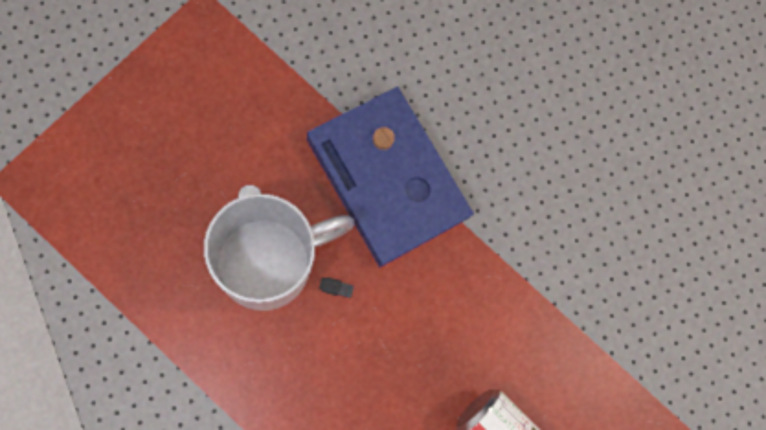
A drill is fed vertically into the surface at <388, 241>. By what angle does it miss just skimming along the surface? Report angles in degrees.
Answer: Around 90°.
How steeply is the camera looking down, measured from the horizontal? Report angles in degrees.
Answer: Around 75°.
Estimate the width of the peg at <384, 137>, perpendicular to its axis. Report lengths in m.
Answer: Around 0.02 m.
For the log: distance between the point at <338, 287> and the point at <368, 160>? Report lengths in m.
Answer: Around 0.12 m.
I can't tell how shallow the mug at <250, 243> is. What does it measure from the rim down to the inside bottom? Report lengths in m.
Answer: Around 0.09 m.
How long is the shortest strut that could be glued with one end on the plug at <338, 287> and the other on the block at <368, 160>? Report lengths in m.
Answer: Around 0.03 m.
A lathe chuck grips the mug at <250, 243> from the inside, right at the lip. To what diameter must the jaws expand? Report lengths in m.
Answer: Around 0.08 m.
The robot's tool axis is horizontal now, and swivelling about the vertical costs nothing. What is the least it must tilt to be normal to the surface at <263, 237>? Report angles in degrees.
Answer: Around 90°.
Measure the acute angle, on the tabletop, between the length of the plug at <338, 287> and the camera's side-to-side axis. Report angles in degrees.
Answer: Around 14°.
